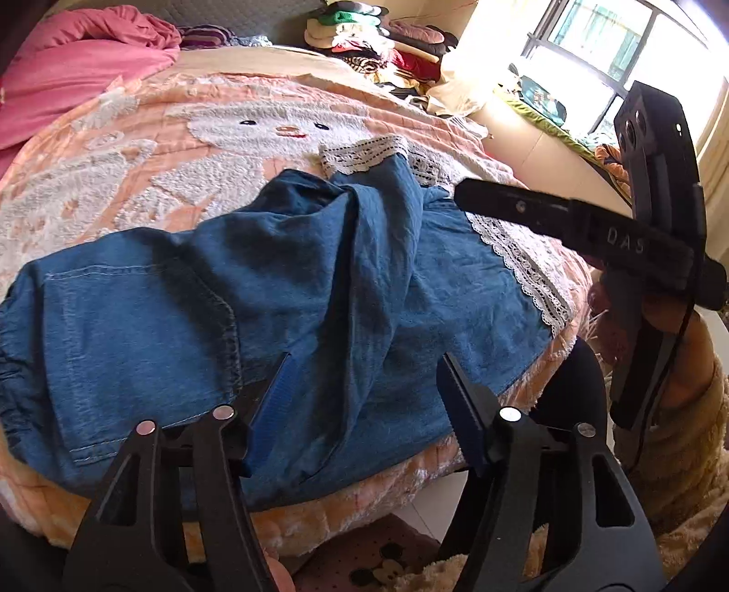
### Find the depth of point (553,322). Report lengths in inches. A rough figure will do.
Around 10 in

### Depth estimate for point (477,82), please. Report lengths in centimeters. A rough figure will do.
Around 134 cm

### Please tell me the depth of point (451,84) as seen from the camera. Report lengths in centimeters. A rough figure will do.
Around 146 cm

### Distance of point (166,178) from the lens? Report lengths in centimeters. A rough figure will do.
Around 21 cm

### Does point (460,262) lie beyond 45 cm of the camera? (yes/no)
No

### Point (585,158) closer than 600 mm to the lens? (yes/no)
No

